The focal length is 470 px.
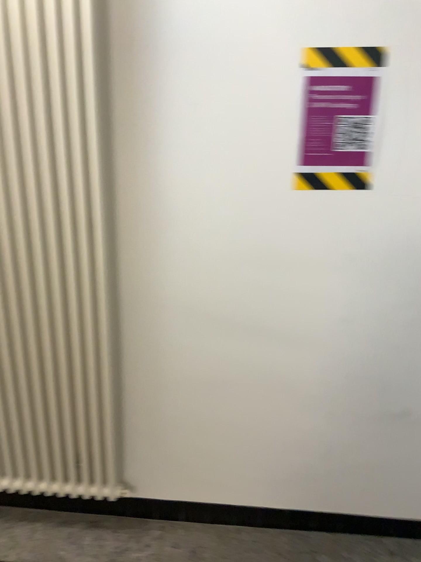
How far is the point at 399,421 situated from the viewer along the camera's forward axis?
163 cm

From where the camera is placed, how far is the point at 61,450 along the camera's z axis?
65.0 inches

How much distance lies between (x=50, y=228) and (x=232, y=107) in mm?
633

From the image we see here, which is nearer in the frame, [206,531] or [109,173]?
[109,173]

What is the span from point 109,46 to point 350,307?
3.44ft

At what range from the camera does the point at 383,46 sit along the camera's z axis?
49.1 inches

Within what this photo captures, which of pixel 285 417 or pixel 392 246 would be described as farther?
pixel 285 417

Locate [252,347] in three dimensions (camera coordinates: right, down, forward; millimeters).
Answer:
(141, 239, 1558)

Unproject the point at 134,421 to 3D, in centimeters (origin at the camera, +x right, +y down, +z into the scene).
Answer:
(-27, 53, 168)

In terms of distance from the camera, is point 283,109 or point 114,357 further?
point 114,357

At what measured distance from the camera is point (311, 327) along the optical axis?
1523 mm

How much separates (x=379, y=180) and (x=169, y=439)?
1133mm

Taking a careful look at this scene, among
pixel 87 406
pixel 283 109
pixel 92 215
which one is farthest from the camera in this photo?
pixel 87 406

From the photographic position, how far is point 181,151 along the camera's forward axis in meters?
1.36

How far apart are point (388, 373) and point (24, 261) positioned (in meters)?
1.22

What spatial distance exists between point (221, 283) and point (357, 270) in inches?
16.8

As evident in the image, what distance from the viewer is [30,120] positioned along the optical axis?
1.28 metres

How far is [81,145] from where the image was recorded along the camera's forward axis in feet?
4.38

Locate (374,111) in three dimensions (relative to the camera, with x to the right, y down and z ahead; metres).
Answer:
(0.46, -0.45, 1.30)

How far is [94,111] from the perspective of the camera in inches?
51.7

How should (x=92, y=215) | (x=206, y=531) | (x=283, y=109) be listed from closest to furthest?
(x=283, y=109), (x=92, y=215), (x=206, y=531)

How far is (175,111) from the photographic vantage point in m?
1.32

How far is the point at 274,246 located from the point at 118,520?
1195mm
